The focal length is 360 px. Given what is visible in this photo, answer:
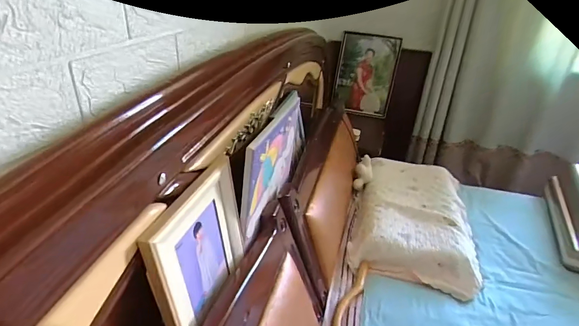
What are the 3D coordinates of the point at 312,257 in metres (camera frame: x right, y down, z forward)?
(0.058, 0.243, 0.913)

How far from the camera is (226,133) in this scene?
2.095ft

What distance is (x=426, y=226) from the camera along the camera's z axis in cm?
111.9

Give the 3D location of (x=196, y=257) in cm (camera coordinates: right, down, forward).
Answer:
(-14.5, 14.8, 55.8)

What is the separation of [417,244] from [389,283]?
0.142 metres

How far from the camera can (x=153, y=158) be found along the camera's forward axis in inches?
16.99

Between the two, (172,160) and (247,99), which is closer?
(172,160)

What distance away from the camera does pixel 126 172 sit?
1.257 feet

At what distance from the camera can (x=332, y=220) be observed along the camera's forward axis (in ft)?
3.396

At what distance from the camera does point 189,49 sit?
1.812 feet

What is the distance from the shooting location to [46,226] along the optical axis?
30.2 centimetres

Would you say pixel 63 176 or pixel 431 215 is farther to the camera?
pixel 431 215

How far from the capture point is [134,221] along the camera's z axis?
434mm

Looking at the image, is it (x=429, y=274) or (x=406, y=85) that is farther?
(x=406, y=85)

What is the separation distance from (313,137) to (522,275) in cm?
78.9

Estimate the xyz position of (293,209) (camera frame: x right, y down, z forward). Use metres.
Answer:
(0.010, 0.111, 0.842)

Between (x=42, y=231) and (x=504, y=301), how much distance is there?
110.2 centimetres

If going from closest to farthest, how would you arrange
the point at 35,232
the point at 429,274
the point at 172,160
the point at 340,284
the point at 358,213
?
1. the point at 35,232
2. the point at 172,160
3. the point at 340,284
4. the point at 429,274
5. the point at 358,213

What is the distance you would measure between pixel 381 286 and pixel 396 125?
3.235 ft

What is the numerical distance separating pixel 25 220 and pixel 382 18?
1720mm

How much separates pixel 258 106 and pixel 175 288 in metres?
0.419

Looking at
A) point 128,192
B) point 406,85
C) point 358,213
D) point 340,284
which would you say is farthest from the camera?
point 406,85

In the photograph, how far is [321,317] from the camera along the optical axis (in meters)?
0.903
